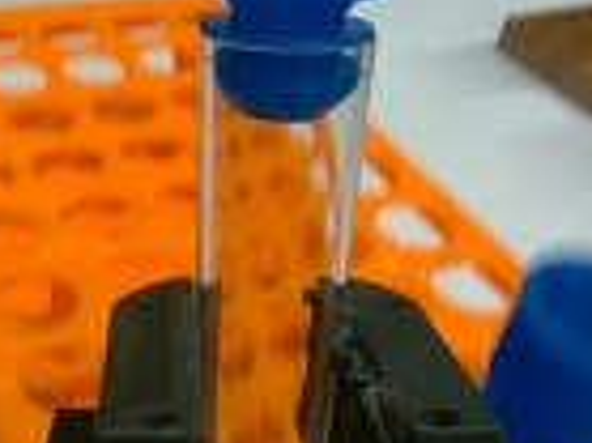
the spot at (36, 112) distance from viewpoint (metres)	0.237
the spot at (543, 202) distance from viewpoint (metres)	0.332
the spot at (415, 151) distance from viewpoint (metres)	0.347
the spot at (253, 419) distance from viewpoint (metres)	0.078
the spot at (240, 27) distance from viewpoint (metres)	0.068
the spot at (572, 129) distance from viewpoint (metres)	0.378
